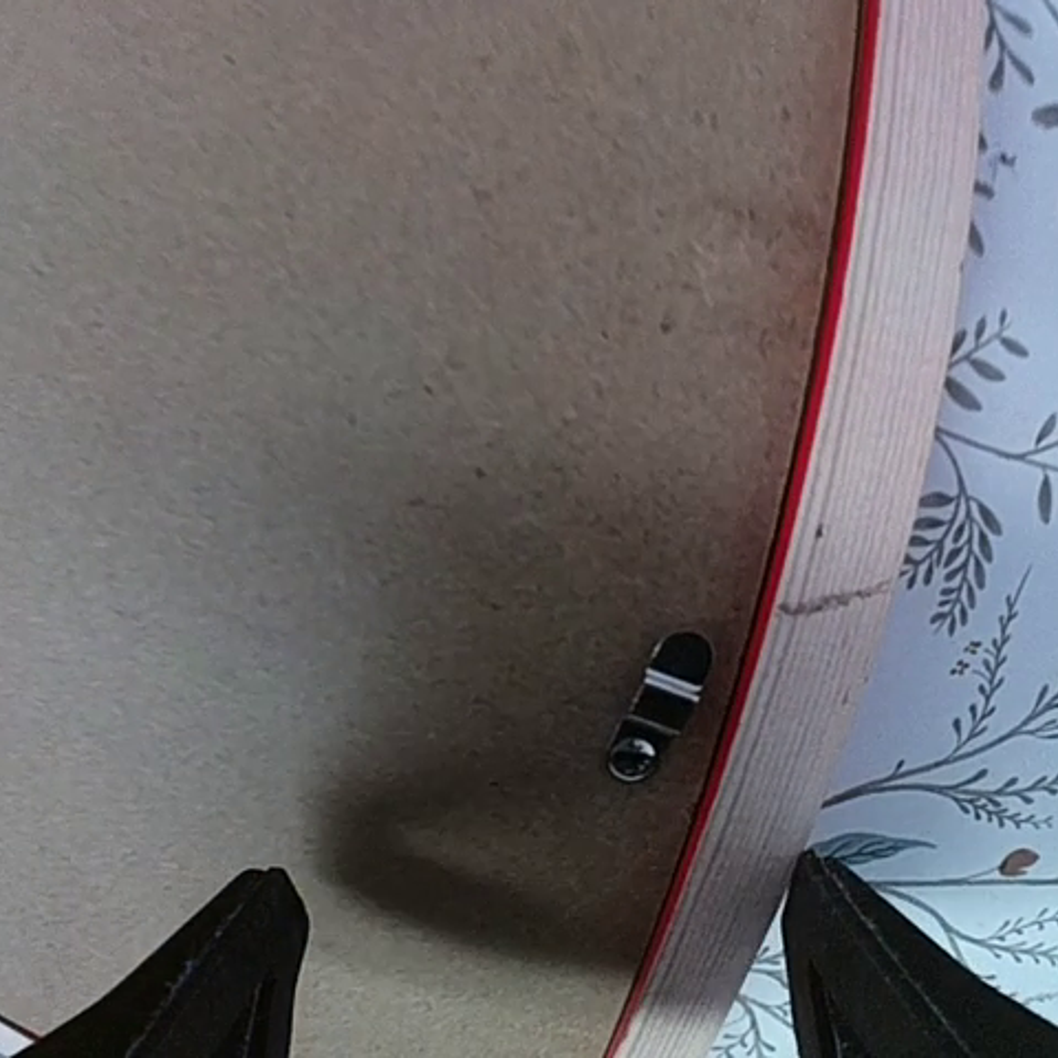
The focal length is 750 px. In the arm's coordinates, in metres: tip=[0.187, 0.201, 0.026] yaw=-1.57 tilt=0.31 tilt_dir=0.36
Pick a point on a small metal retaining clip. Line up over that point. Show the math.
Small metal retaining clip: at (662, 699)
Where the gripper would land: (551, 836)
Offset right in the picture ≈ 0.017 m
Offset up in the picture ≈ 0.024 m
Picture right, in the arm's axes = (cos(yaw), sin(yaw)) = (cos(-1.57), sin(-1.57)) = (0.001, -1.000)
Picture up, in the arm's axes = (-sin(yaw), cos(yaw)) = (1.000, 0.001)
Move = offset right × picture right + offset up × picture up = 0.017 × (0.001, -1.000) + 0.024 × (1.000, 0.001) = (0.024, -0.017) m
Target = tip + move = (0.187, 0.201) + (0.024, -0.017) = (0.211, 0.184) m
Distance to move = √(0.024² + (-0.017)²) = 0.029 m
Lined up before the move (within 0.02 m)? 0.029 ≥ 0.02, so no
